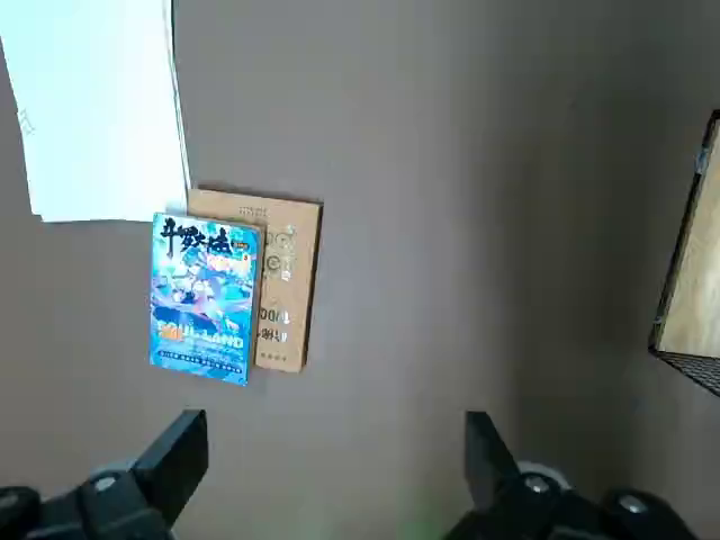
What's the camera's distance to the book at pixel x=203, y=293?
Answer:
About 56.4 cm.
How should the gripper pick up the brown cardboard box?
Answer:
Move the colorful item resting against it out of the way first, then grip the box gently by its sides so the cardboard isn't crushed.
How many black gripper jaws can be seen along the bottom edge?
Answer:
Two gripper jaws
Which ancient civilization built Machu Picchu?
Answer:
The Inca
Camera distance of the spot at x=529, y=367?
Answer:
About 58.3 cm.
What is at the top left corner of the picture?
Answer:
It is a stack of white paper sheets.
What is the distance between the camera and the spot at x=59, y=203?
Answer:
About 59.5 cm.
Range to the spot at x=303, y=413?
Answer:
About 62.7 cm.
